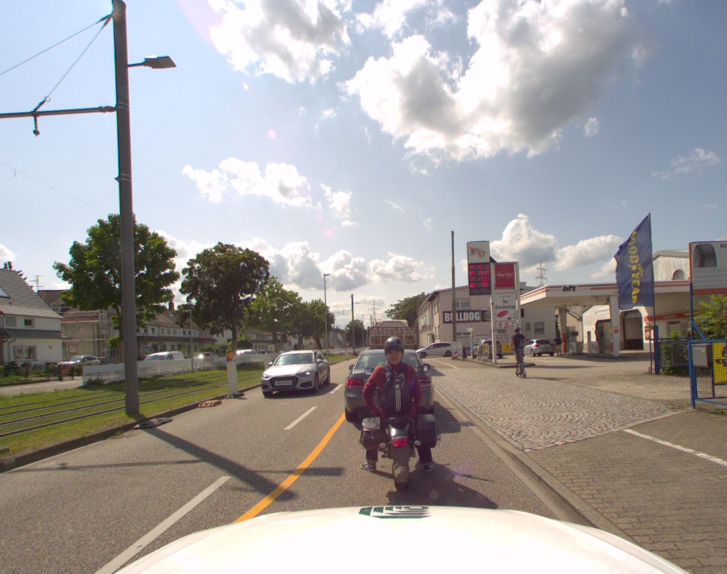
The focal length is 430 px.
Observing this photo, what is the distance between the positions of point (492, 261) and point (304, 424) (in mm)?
19896

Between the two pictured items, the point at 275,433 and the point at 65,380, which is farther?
the point at 65,380

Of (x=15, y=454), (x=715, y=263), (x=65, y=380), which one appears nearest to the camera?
(x=15, y=454)

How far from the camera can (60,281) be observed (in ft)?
80.2

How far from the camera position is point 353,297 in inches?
2792

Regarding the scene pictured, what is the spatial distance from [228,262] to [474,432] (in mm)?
36638

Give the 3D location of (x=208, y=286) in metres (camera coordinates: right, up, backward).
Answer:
(-14.15, -0.16, -40.48)

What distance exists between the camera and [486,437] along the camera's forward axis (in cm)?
681

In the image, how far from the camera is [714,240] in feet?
26.3

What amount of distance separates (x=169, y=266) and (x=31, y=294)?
27.5 m

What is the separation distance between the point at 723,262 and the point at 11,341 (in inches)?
1937

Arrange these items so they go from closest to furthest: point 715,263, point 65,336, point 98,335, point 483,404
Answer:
point 715,263
point 483,404
point 65,336
point 98,335

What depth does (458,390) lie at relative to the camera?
13.2 metres

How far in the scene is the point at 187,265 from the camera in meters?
42.7

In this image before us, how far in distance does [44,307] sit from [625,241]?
51.0 metres

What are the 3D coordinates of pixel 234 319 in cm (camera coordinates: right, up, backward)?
(-1275, -330, -4313)

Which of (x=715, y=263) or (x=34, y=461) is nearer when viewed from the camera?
(x=34, y=461)

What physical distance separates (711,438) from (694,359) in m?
2.79

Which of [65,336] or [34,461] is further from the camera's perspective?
[65,336]

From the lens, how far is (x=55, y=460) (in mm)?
6651

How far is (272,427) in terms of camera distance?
8120mm

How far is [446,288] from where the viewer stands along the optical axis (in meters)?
49.4

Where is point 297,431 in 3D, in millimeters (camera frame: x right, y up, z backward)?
(-1193, -2618, -7574)
